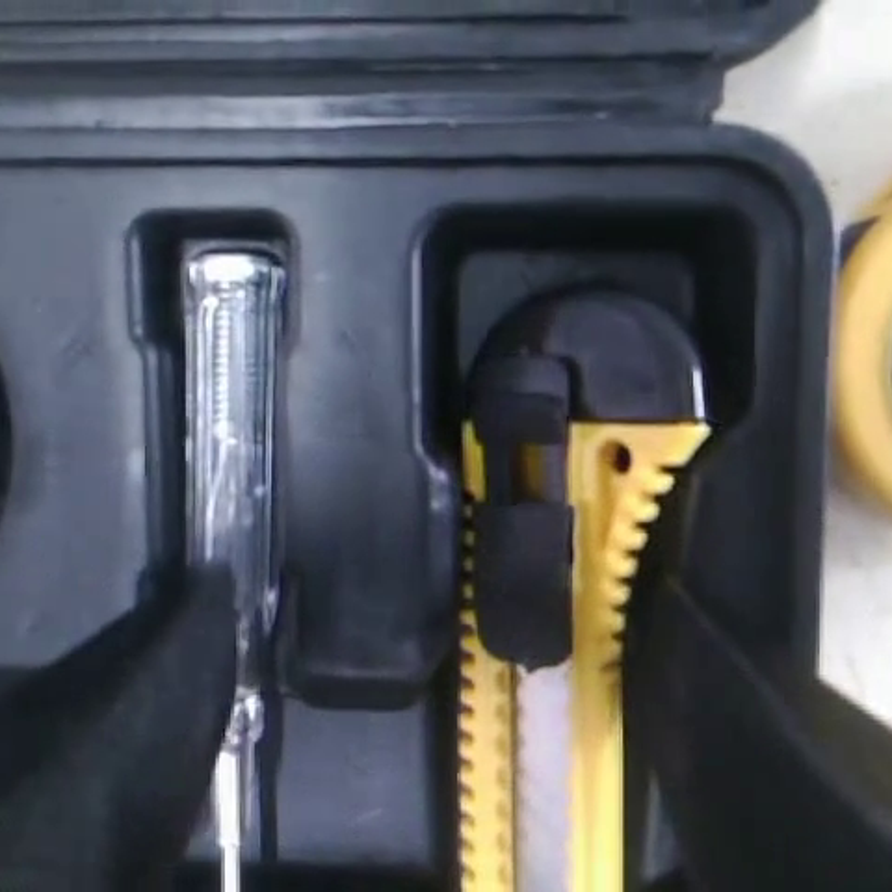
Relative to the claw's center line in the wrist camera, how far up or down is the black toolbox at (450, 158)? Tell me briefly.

Target offset 62 millimetres up.

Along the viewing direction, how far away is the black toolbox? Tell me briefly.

Roughly 119 millimetres.

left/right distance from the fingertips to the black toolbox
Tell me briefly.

Best guess: 2 millimetres to the right.

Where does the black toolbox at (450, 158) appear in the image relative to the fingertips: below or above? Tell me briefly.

The black toolbox at (450, 158) appears above the fingertips in the image.

